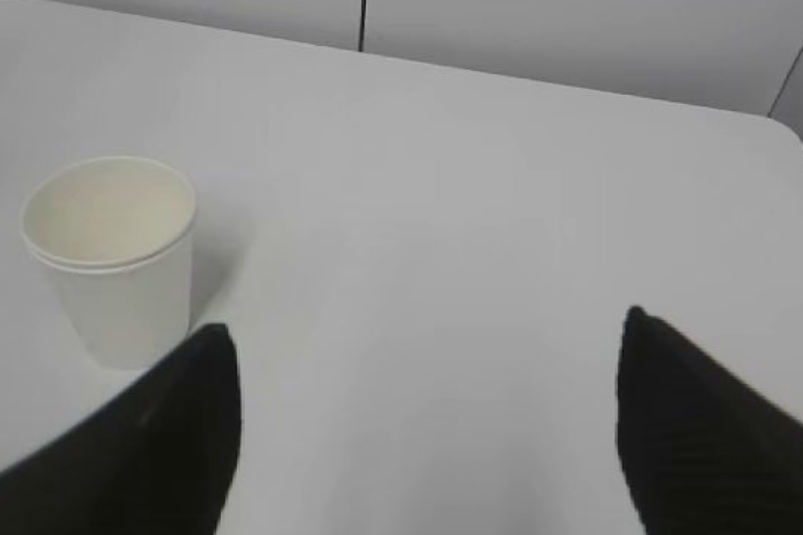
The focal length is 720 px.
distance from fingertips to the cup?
28.3 cm
